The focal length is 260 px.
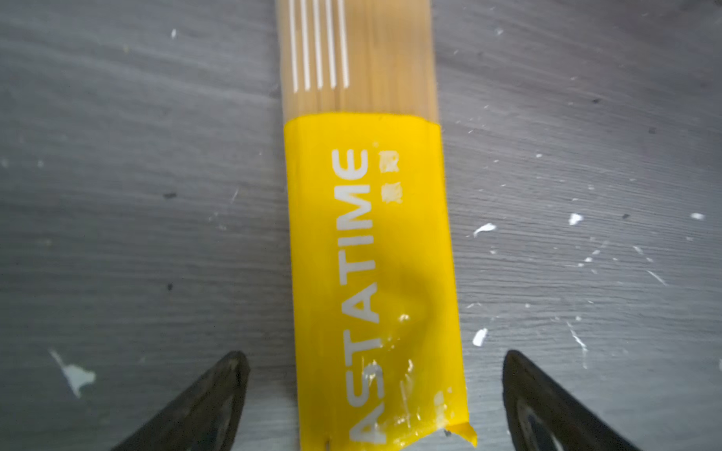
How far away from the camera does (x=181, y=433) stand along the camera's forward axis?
0.074 meters

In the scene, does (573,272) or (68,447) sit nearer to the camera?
(68,447)

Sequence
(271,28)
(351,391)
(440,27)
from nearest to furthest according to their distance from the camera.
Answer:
(351,391) < (271,28) < (440,27)

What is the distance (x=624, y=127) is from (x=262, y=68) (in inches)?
10.37

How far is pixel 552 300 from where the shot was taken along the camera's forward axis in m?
0.171

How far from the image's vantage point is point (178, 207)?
0.408 feet

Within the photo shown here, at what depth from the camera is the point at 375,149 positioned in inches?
4.67

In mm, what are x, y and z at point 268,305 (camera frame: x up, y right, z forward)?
(-36, -44, 131)

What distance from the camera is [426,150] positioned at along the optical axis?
12.5cm

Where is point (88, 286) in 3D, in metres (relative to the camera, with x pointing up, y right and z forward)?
(-0.024, -0.113, 0.116)

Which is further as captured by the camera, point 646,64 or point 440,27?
point 646,64

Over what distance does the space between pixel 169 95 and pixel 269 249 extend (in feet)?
0.268

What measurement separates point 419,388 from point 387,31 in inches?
6.01

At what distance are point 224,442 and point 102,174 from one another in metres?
0.113

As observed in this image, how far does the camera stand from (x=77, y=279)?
0.115 meters

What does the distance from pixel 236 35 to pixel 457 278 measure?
0.562 ft

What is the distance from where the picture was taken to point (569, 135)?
18.2 cm

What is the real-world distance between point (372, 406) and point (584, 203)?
19.0 cm

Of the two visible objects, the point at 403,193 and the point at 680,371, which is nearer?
the point at 403,193

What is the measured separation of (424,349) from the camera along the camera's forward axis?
117 millimetres

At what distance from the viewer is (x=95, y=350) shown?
0.115 m

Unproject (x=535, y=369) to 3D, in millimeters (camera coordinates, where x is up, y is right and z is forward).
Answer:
(-40, 52, 78)

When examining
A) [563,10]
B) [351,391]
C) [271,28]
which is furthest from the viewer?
[563,10]
